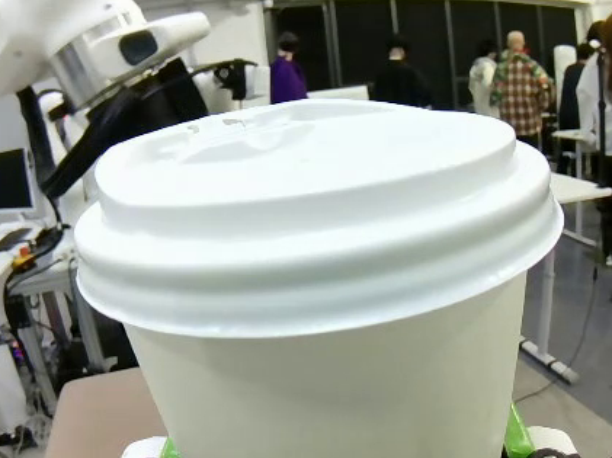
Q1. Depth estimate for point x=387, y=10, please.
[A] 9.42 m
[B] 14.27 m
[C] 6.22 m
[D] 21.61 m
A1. [C] 6.22 m

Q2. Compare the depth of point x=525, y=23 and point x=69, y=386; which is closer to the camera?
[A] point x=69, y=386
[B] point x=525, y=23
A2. [A] point x=69, y=386

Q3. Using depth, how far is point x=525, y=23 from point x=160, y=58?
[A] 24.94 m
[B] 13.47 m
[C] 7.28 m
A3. [C] 7.28 m

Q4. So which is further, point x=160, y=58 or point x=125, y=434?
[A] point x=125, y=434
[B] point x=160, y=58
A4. [A] point x=125, y=434

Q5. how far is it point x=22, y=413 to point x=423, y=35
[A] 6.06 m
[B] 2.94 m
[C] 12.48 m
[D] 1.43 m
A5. [A] 6.06 m

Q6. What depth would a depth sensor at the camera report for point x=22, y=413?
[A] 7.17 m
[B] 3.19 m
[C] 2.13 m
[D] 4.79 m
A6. [C] 2.13 m

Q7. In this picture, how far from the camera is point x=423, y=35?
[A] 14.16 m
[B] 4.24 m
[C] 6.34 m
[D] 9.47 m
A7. [C] 6.34 m

